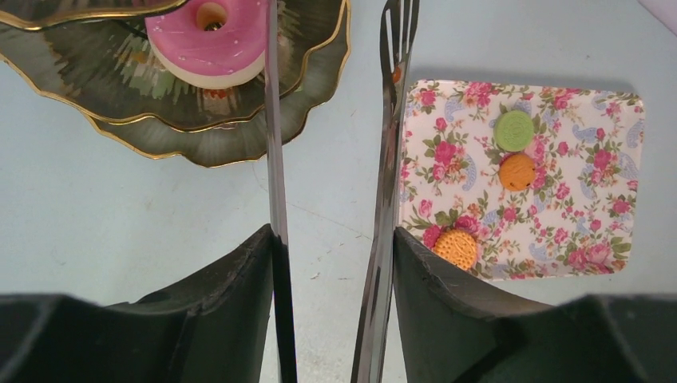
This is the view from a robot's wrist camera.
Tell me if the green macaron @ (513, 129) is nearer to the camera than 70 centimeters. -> Yes
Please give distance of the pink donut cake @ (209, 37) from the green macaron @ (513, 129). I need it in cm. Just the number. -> 32.3
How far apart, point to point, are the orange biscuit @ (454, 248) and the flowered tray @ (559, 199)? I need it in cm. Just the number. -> 14.5
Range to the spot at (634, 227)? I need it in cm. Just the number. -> 42.9
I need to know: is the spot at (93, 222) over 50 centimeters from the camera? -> No
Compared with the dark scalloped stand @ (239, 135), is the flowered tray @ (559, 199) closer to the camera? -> No
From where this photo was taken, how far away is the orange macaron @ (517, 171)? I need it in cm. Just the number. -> 37.9
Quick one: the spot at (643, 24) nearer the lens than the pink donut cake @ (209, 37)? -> No
